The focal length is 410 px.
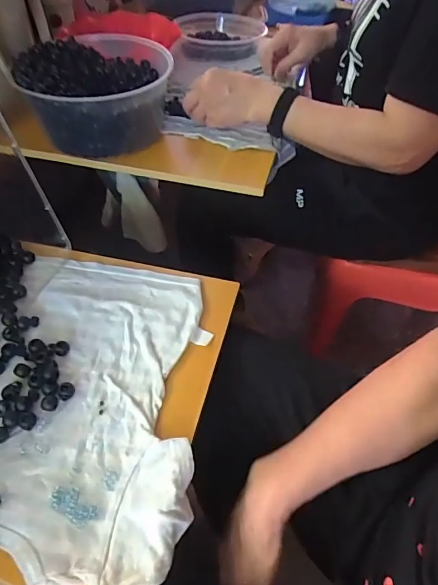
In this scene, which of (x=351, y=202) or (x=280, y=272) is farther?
(x=280, y=272)

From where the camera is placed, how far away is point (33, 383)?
40.3 centimetres

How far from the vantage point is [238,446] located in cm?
47.4

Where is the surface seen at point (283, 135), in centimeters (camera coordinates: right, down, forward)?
(9.6, -23.5, 61.6)

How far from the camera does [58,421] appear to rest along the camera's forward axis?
0.387 metres

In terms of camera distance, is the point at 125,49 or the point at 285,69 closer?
the point at 125,49

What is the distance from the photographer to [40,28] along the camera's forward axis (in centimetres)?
62.2

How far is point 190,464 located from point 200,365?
0.103m

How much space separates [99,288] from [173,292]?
0.090 meters

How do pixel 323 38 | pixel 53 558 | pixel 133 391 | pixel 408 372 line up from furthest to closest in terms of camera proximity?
1. pixel 323 38
2. pixel 133 391
3. pixel 408 372
4. pixel 53 558

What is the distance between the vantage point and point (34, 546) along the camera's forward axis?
316 mm

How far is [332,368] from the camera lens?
475 millimetres

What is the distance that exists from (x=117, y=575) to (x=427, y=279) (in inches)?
26.90

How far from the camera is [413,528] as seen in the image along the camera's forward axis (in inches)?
12.60

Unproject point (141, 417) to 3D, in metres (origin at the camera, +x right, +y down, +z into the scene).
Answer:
(-0.073, 0.118, 0.384)

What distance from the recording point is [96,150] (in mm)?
591

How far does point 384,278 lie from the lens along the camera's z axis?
0.772m

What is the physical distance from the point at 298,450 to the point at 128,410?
16.3cm

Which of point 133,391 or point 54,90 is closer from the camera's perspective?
point 133,391

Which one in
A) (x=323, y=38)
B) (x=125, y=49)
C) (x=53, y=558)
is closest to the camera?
(x=53, y=558)

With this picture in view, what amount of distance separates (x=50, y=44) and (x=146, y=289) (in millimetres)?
433

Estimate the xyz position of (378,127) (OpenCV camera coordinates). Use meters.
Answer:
(0.210, -0.217, 0.539)

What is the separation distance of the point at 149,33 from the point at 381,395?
0.872 metres
